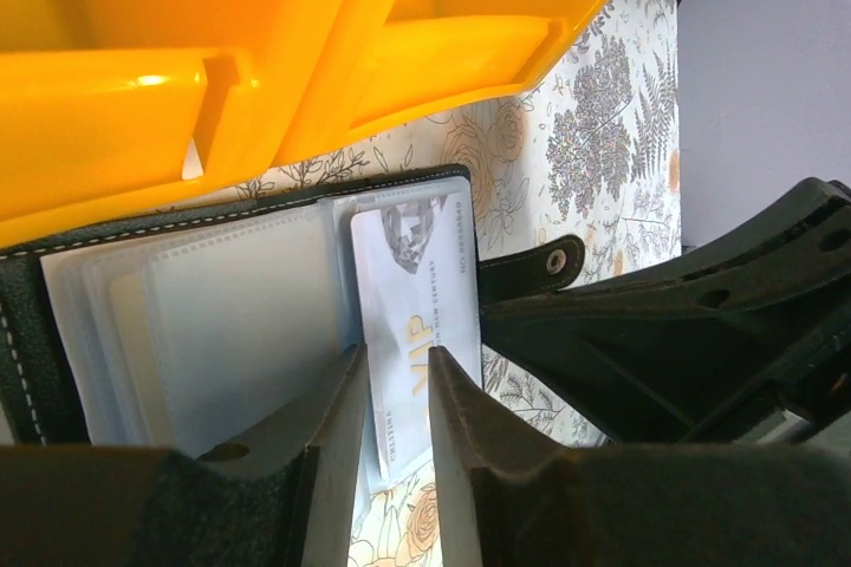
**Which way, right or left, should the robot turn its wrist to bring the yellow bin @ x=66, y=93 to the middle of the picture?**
Left.

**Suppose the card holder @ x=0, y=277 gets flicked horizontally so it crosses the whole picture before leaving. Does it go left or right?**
Right.

